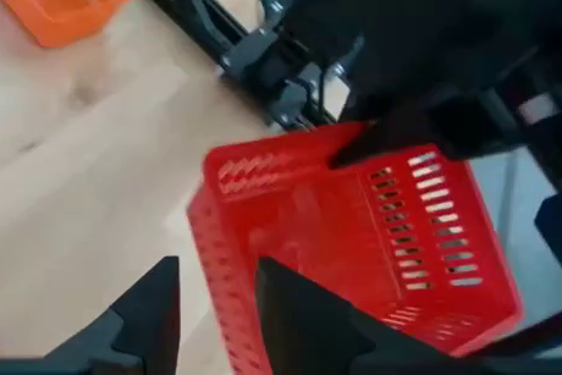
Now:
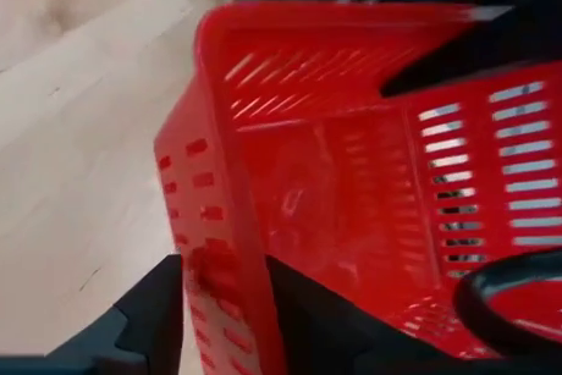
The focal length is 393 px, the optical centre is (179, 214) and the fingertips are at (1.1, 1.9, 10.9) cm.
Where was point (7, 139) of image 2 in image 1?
[49, 192]
